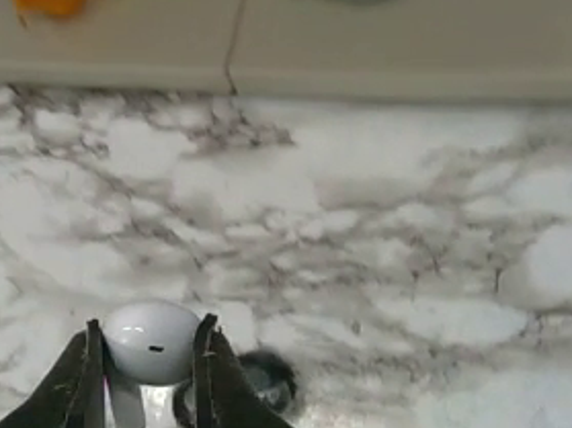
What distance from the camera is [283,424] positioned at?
9.9 centimetres

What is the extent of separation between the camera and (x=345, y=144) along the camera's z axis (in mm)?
481

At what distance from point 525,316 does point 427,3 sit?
0.602ft

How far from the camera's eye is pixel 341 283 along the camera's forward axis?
1.472 ft

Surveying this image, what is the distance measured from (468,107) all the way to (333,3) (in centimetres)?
10.0

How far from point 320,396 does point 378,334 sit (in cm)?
4.4

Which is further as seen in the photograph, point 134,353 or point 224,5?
point 224,5

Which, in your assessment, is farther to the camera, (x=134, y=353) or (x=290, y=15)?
(x=290, y=15)

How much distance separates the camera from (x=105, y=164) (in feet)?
1.68

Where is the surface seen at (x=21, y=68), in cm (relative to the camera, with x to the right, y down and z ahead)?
(-17.7, -9.8, 52.6)

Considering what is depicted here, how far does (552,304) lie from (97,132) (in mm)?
293

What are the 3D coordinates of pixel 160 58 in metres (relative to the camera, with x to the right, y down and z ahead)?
(-0.079, -0.097, 0.501)

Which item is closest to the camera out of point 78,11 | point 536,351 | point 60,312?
point 536,351

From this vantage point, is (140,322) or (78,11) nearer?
(140,322)

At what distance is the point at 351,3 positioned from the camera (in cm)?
48.5

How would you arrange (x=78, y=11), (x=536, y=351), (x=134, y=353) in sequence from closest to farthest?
(x=134, y=353) < (x=536, y=351) < (x=78, y=11)

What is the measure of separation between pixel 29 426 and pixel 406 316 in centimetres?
35.3

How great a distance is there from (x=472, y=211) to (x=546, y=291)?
0.187 ft

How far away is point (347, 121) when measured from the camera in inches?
19.15

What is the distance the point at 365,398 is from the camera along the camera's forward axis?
422 millimetres

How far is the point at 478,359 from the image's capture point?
1.373ft

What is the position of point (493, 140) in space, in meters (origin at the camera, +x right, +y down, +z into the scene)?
(0.113, -0.040, 0.464)

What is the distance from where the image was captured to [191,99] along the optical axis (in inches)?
20.32
